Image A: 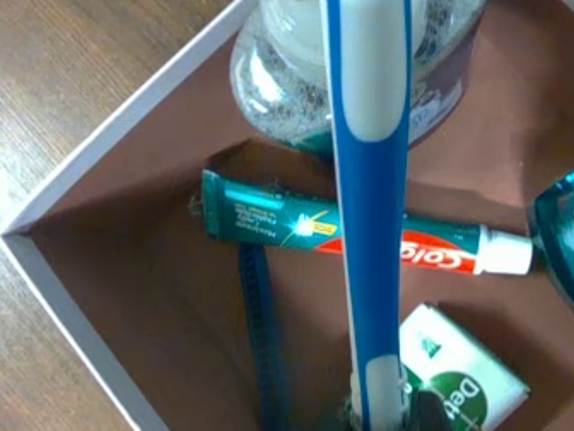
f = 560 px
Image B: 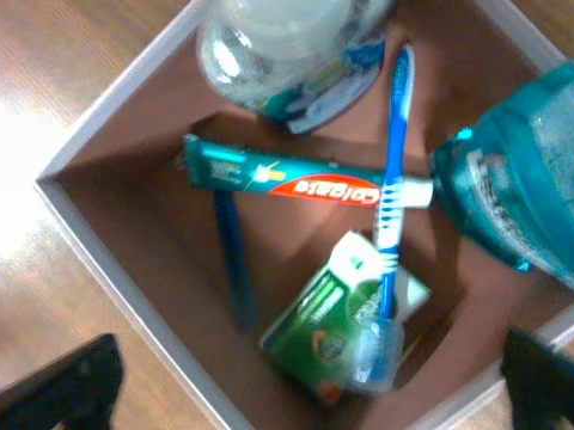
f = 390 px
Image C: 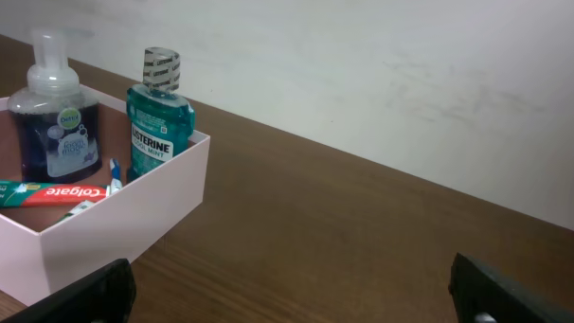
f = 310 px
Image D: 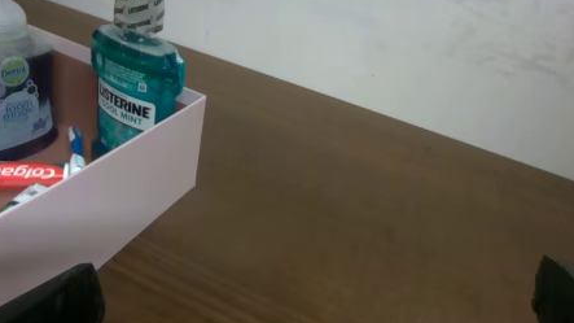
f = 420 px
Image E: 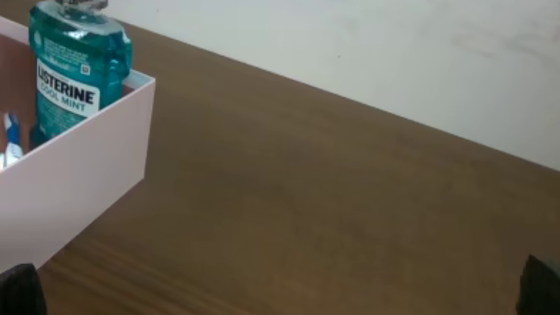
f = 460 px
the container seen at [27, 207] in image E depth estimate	25.1 cm
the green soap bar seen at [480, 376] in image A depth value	21.4 cm
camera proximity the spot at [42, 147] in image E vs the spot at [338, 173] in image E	the spot at [42, 147] in image E
